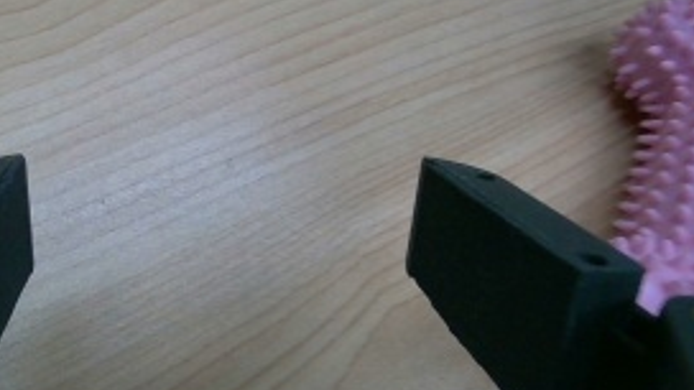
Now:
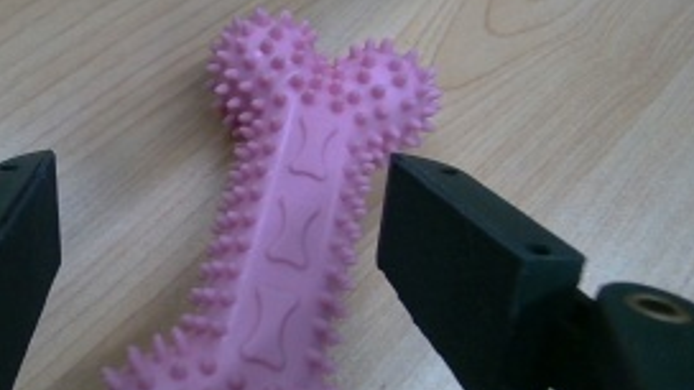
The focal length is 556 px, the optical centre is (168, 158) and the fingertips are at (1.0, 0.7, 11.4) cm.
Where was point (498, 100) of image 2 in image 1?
out of view
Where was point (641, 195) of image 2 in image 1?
out of view
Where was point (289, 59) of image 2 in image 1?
out of view
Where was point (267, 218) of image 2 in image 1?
out of view
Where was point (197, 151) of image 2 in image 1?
[579, 112]
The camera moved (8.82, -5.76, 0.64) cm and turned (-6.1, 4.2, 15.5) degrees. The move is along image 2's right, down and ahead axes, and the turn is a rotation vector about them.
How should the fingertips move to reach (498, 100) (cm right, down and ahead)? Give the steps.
Same point in image 1: out of view, so can't triangulate
Depth ~ 16.4 cm
Right of the camera = (x - centre x) * depth / focal length = (498 - 168) * 16.4 / 556 = 9.7 cm
Down from the camera = (y - centre y) * depth / focal length = (100 - 158) * 16.4 / 556 = -1.7 cm
Offset = (right, down, depth) - fingertips = (9.7, -1.7, 16.4) - (1.0, 0.7, 11.4) = (8.7, -2.4, 5.0) cm
If I closed now, would that point be between the fingertips? no
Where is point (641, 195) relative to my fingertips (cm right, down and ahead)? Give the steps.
Same point in image 1: out of view, so can't triangulate
Depth ~ 15.3 cm
Right of the camera ~ 13.2 cm
Down from the camera ~ 1.0 cm
Offset = (right, down, depth) - fingertips = (13.2, 1.0, 15.3) - (1.0, 0.7, 11.4) = (12.2, 0.3, 3.9) cm
If I closed now, would that point be between the fingertips? no
